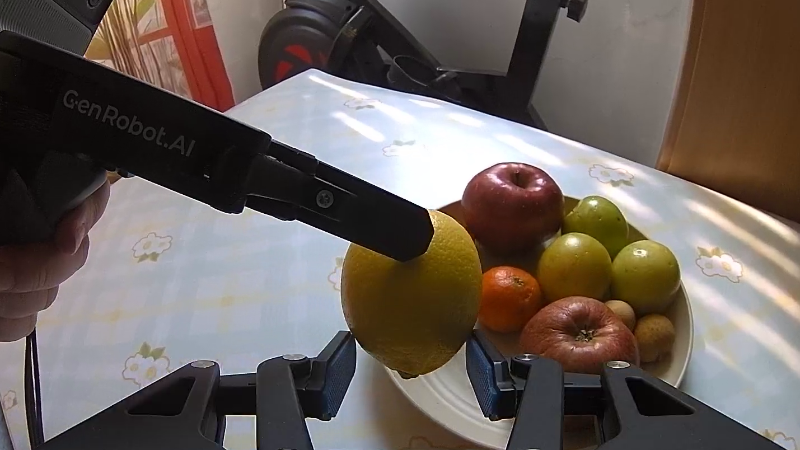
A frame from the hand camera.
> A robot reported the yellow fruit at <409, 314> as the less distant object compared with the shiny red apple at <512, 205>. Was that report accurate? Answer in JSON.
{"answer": "yes"}
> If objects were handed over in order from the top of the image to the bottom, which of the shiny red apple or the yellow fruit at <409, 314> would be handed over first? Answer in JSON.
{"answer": "the shiny red apple"}
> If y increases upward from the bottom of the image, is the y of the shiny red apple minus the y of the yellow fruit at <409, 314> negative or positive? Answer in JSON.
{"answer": "positive"}
